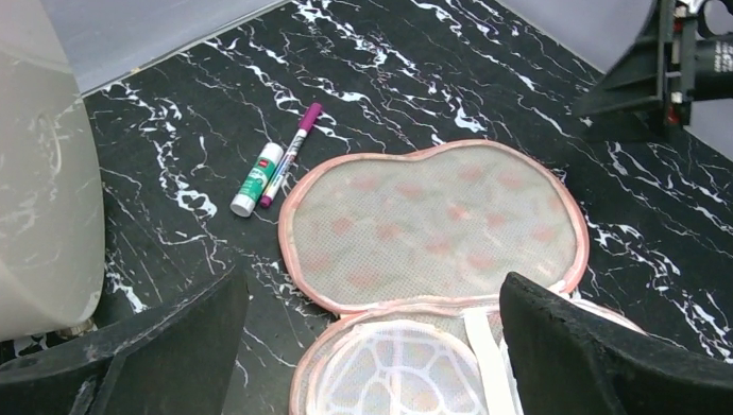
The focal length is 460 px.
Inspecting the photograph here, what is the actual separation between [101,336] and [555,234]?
46.0 centimetres

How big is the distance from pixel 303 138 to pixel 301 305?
7.16 inches

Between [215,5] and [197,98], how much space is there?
0.139m

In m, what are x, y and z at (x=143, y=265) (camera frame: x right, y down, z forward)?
(-0.191, 0.051, 0.396)

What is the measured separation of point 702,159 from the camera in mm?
575

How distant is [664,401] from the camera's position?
2.39 inches

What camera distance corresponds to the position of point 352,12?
0.626 meters

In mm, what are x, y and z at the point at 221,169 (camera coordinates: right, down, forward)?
(-144, -38, 461)

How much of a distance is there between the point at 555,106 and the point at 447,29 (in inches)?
7.15

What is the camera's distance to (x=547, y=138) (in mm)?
552

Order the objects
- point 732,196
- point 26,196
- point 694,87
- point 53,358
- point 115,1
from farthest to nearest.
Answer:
point 732,196 > point 115,1 > point 694,87 > point 26,196 > point 53,358

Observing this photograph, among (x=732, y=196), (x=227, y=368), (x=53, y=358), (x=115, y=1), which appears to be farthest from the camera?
(x=732, y=196)

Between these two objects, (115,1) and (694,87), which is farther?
(115,1)

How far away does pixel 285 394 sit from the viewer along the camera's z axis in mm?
356

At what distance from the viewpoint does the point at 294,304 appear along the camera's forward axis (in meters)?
0.397

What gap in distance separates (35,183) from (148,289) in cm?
14.7

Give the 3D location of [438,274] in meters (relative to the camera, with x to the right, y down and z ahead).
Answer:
(0.068, 0.063, 0.430)

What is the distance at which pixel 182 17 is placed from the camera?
54.4 cm

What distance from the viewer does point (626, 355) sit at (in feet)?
0.253

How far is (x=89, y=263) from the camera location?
33.5 centimetres

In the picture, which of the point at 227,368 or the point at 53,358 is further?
the point at 227,368

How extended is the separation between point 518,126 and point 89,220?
1.500 ft

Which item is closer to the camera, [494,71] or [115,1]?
[115,1]
